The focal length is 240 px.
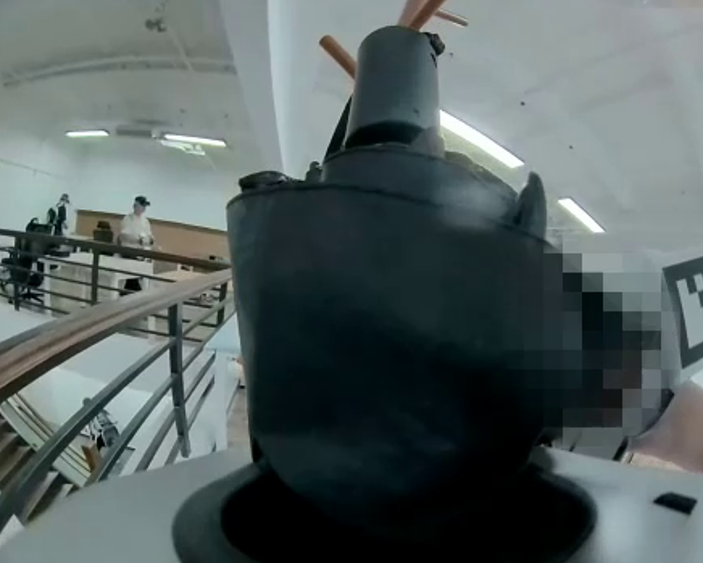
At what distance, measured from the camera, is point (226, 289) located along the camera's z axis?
7.345 feet

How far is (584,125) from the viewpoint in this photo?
6.567 ft

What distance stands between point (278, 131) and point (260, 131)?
0.517ft

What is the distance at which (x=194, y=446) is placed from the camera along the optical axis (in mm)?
1131

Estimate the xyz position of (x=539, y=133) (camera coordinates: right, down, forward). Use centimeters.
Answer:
(243.8, -214.0, 252.7)

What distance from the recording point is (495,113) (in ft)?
8.453

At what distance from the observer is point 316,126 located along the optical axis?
3.813 metres

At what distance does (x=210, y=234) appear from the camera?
17.329ft

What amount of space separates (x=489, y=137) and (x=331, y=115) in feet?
7.899

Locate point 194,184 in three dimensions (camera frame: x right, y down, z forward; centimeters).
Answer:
(-351.3, -220.4, 501.0)

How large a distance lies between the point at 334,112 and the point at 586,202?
4.650 meters

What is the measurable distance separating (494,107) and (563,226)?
3338 millimetres

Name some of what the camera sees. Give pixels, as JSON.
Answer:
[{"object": "folded black umbrella", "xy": [389, 342]}]

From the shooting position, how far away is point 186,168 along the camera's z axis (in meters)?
4.869

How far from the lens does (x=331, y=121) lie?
3.631 metres

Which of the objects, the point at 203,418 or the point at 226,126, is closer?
the point at 203,418
